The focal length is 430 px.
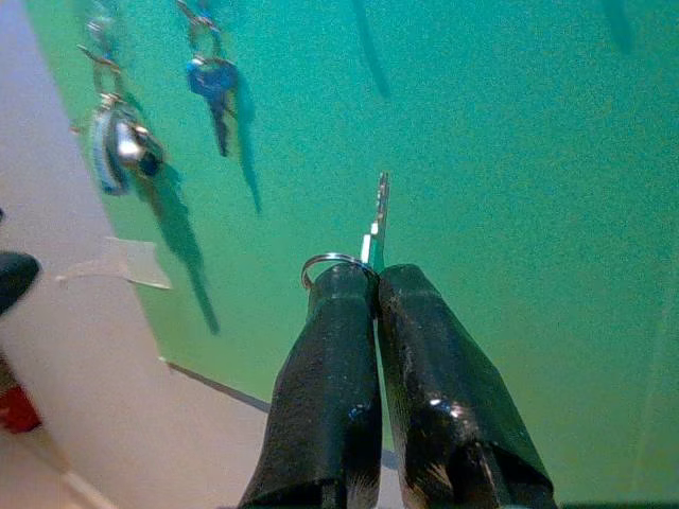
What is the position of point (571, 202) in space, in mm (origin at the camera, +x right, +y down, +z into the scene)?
(88, -18, 162)

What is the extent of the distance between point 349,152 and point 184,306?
223 mm

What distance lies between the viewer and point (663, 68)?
0.431ft

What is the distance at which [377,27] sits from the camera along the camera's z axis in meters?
0.18

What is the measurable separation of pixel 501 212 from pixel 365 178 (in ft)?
0.21

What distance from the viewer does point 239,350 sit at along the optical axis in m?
0.34

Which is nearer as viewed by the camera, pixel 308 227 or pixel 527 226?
pixel 527 226

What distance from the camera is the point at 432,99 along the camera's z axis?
0.18 m

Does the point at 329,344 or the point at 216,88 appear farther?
the point at 216,88

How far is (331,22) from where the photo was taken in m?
0.19

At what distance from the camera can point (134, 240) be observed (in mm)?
357

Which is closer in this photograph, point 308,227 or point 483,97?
point 483,97

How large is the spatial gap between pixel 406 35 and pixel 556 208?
0.09 metres

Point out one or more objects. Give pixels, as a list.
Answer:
- silver key [379, 217]
- ring [324, 262]

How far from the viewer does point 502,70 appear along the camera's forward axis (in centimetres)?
15.7

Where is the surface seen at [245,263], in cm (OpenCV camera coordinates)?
(-6.3, 0.9, 28.7)

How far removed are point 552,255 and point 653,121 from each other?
5.9 cm

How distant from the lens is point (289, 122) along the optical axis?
22.0 centimetres
